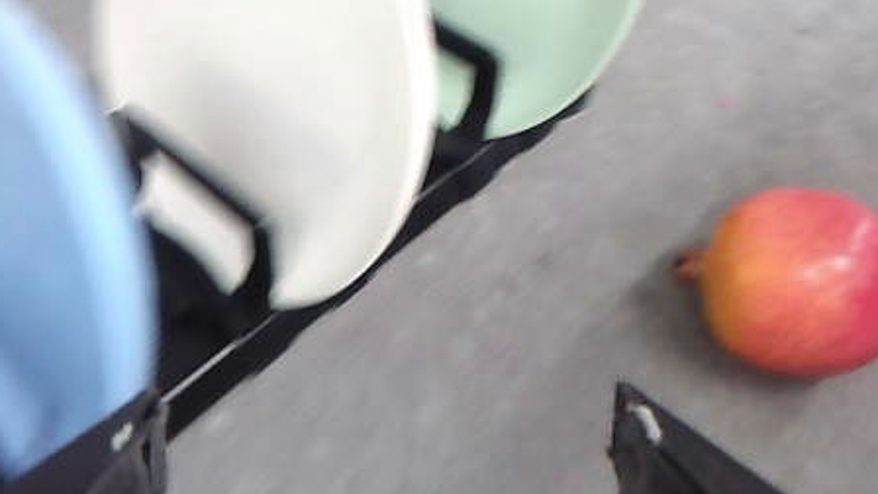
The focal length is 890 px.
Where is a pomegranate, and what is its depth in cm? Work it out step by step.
Position in the image: (798, 271)
Endpoints: (751, 196), (852, 367)
Span in pixels = sqrt((852 - 751)^2 + (367 - 196)^2) = 199 px
Actual span ≈ 7.8 cm
Distance = focal length * actual span / span in pixels = 890 * 7.8 / 199 = 34.9 cm
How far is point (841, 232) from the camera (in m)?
0.36
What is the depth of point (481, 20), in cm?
47.6
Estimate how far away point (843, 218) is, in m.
0.36
